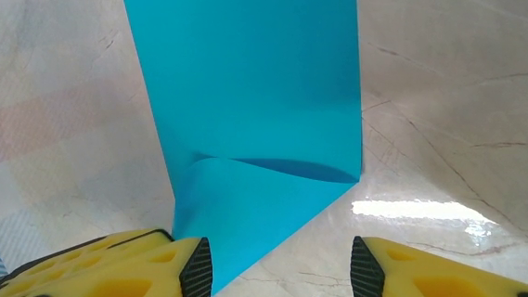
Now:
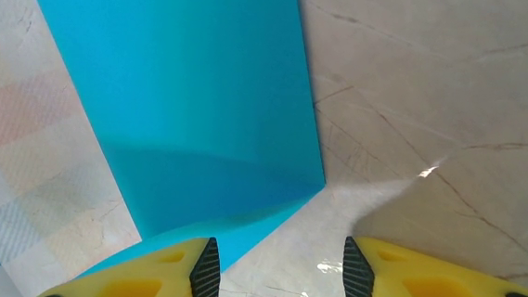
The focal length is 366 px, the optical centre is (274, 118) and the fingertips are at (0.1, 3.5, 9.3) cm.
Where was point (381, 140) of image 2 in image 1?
[409, 141]
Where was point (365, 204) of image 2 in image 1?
[392, 192]
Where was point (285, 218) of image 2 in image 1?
[323, 207]
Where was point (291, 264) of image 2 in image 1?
[324, 250]
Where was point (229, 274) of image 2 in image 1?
[264, 262]
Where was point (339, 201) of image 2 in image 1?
[371, 191]
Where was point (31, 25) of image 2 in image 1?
[112, 43]
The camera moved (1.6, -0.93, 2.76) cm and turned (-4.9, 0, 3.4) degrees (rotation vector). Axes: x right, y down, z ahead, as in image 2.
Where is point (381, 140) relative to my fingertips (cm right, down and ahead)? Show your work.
Match in image 1: (409, 141)
Lens distortion: small
Without the rotation = (409, 141) rotated by (4.9, 0, -3.4) degrees = (409, 102)
Shift in y = 102 - 140 = -38 px
Pixels from centre = 102 - 118 = -16 px
Depth = (focal length × move down - pixels from centre × move ahead) / shift = (366 × (-0.93) - (-16) × 2.76) / (-38) = (-340.38 - (-44.16)) / (-38) = -296.22 / (-38) = 7.8 cm
Right of the camera = (x - centre x) × depth / focal length = (381 - 274) × 7.8 / 366 = 2.3 cm
Down from the camera = (y - centre y) × depth / focal length = (140 - 118) × 7.8 / 366 = 0.5 cm
From the fingertips = (right, down, depth) - fingertips = (2.3, 0.5, 7.8) - (0.1, 3.5, 9.3) = (2.2, -3.0, -1.5) cm
If I closed now, would that point be between the fingertips? no
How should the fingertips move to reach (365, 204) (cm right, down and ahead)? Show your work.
Match in image 1: (392, 192)
Lens distortion: small
Without the rotation = (392, 192) rotated by (4.9, 0, -3.4) degrees = (394, 153)
Shift in y = 153 - 204 = -51 px
Pixels from centre = 153 - 118 = 35 px
Depth = (focal length × move down - pixels from centre × move ahead) / shift = (366 × (-0.93) - 35 × 2.76) / (-51) = (-340.38 - 96.6) / (-51) = -436.98 / (-51) = 8.6 cm
Right of the camera = (x - centre x) × depth / focal length = (365 - 274) × 8.6 / 366 = 2.1 cm
Down from the camera = (y - centre y) × depth / focal length = (204 - 118) × 8.6 / 366 = 2.0 cm
From the fingertips = (right, down, depth) - fingertips = (2.1, 2.0, 8.6) - (0.1, 3.5, 9.3) = (2.0, -1.5, -0.7) cm
If I closed now, would that point be between the fingertips? maybe
